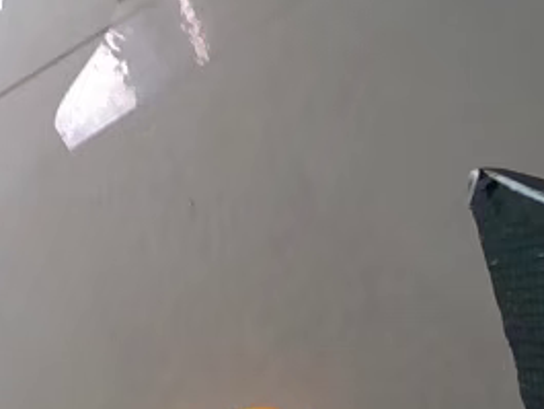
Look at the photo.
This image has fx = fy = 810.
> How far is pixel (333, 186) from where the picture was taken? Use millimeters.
Around 210 millimetres.
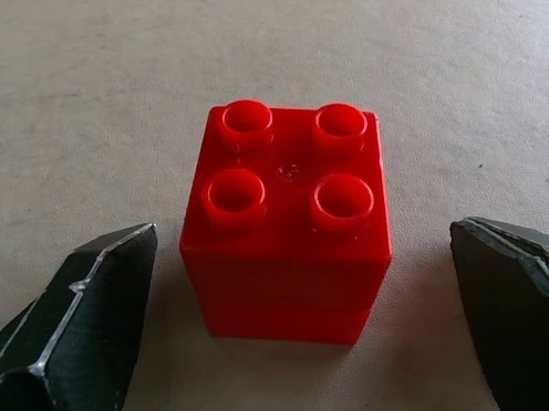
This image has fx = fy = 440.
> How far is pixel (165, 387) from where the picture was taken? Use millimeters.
Around 88 millimetres.
